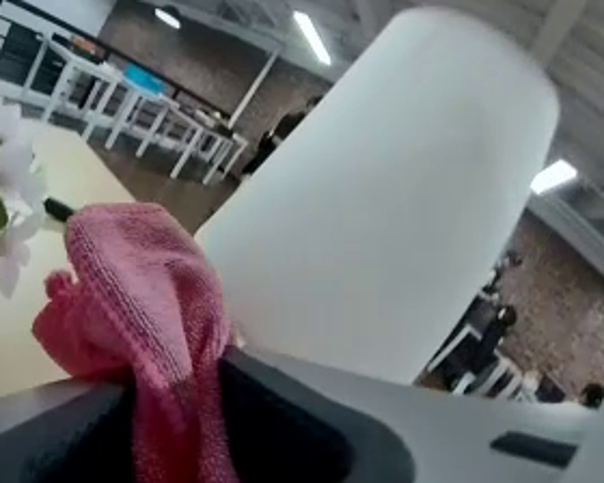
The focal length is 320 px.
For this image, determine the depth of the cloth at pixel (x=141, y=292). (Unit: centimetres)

9

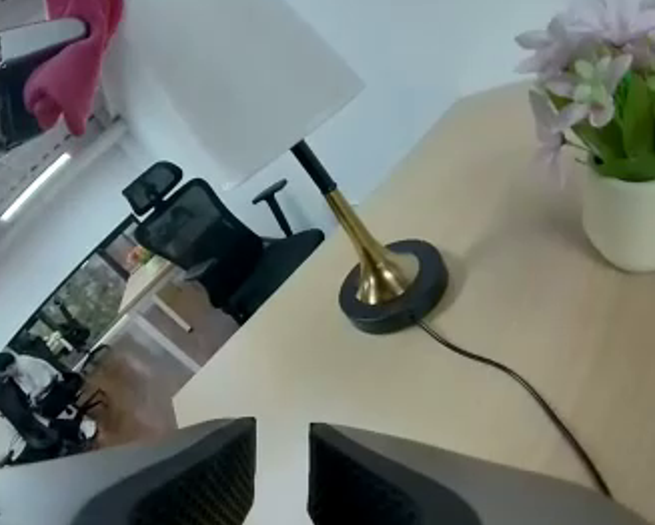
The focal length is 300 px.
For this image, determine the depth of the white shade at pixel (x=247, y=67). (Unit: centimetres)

19

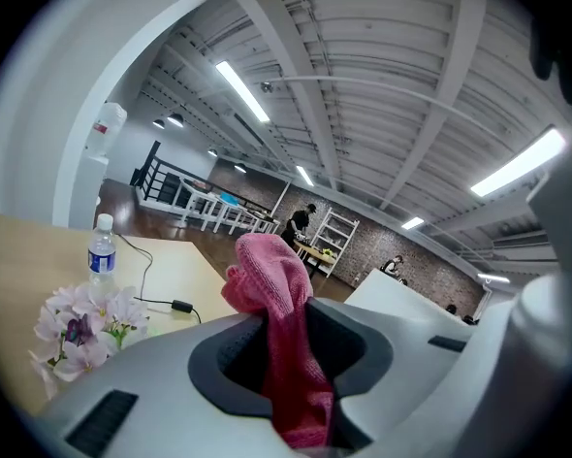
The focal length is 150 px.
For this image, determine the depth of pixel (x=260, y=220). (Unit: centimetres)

377

